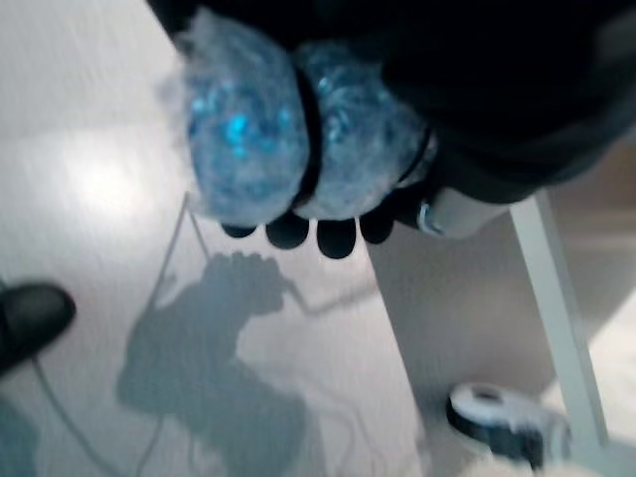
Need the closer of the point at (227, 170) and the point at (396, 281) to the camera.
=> The point at (227, 170) is closer.
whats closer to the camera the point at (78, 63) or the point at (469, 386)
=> Pretty sure it's the point at (78, 63).
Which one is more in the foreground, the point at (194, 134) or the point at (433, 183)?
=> The nearer one is the point at (194, 134).
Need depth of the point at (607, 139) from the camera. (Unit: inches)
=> Roughly 2.4 inches.
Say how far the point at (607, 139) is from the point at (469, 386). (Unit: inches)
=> I'd say 20.6 inches.
